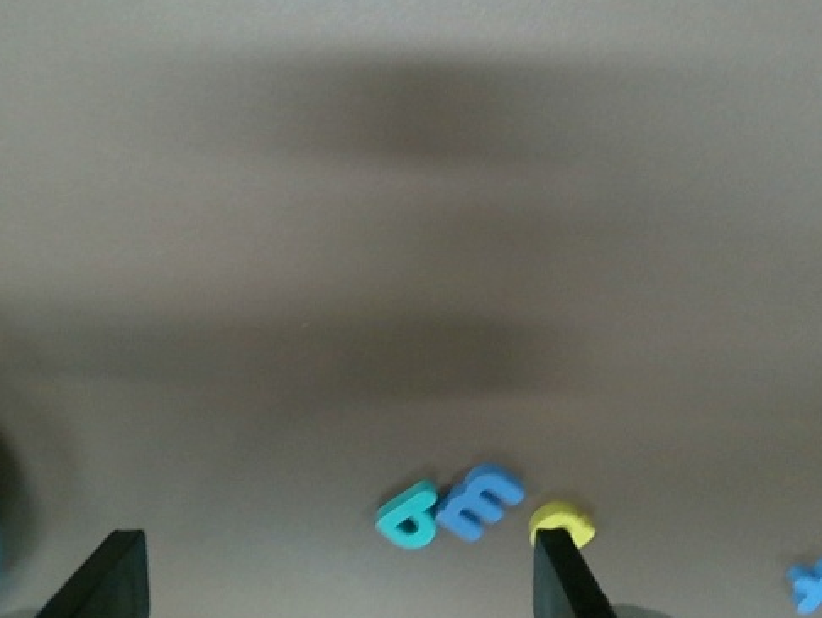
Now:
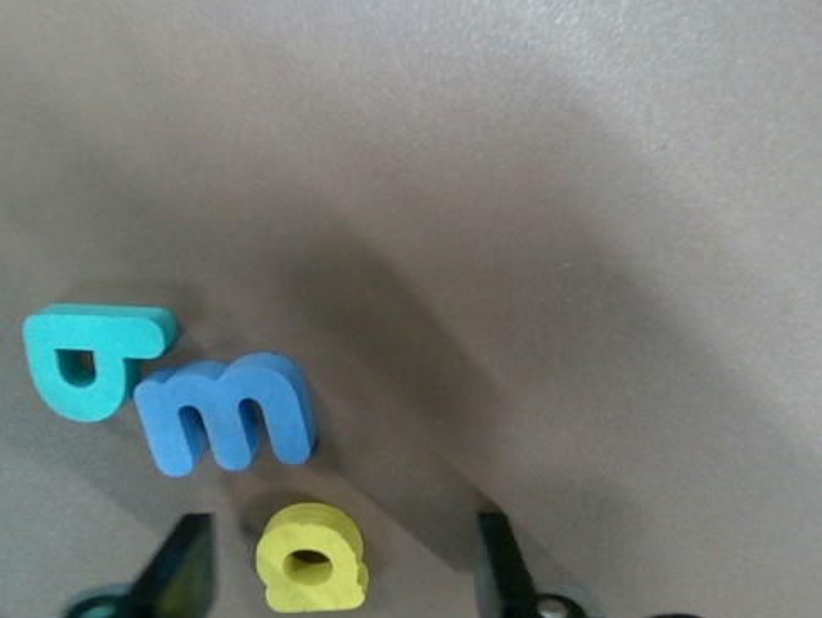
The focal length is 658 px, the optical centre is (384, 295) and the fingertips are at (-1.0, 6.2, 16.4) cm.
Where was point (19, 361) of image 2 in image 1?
[381, 539]
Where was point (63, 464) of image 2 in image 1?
[429, 565]
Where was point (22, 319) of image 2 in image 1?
[374, 523]
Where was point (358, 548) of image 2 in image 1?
[574, 512]
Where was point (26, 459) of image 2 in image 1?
[413, 573]
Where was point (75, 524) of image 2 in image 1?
[449, 582]
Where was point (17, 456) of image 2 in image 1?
[408, 574]
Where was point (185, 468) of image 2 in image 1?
[477, 533]
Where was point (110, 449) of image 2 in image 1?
[442, 547]
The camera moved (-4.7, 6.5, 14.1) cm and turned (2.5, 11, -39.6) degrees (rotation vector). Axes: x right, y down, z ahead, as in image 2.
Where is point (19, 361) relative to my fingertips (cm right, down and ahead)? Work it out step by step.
Same point in image 1: (381, 539)
Lens distortion: small
With the camera's turn undone = (381, 539) rotated by (-2.5, -11, 39.6) degrees = (86, 476)
Disparity in y = 476 − 361 = 115 px
Pixels from centre = 476 − 295 = 181 px
Depth = (focal length × move down − pixels from centre × move ahead) ÷ disparity = (658 × 6.5 − 181 × 14.1) ÷ 115 = (4277 − 2552.1) ÷ 115 = 1724.9 ÷ 115 = 15.0 cm
Right of the camera = (x − centre x) × depth ÷ focal length = (19 − 384) × 15.0 ÷ 658 = -8.3 cm
Down from the camera = (y − centre y) × depth ÷ focal length = (361 − 295) × 15.0 ÷ 658 = 1.5 cm
From the fingertips = (right, down, depth) − fingertips = (-8.3, 1.5, 15.0) − (-1.0, 6.2, 16.4) = (-7.3, -4.7, -1.4) cm
Is that point where the fingertips would close? no
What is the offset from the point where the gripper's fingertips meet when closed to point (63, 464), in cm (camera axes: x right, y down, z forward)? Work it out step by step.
Same point in image 1: (429, 565)
Lens distortion: small
With the camera's turn undone = (429, 565) rotated by (-2.5, -11, 39.6) degrees = (109, 528)
Disparity in y = 528 − 464 = 64 px
Pixels from centre = 528 − 295 = 233 px
Depth = (focal length × move down − pixels from centre × move ahead) ÷ disparity = (658 × 6.5 − 233 × 14.1) ÷ 64 = (4277 − 3285.3) ÷ 64 = 991.7 ÷ 64 = 15.5 cm
Right of the camera = (x − centre x) × depth ÷ focal length = (63 − 384) × 15.5 ÷ 658 = -7.6 cm
Down from the camera = (y − centre y) × depth ÷ focal length = (464 − 295) × 15.5 ÷ 658 = 4.0 cm
From the fingertips = (right, down, depth) − fingertips = (-7.6, 4.0, 15.5) − (-1.0, 6.2, 16.4) = (-6.6, -2.2, -0.9) cm
Is that point where the fingertips would close? no
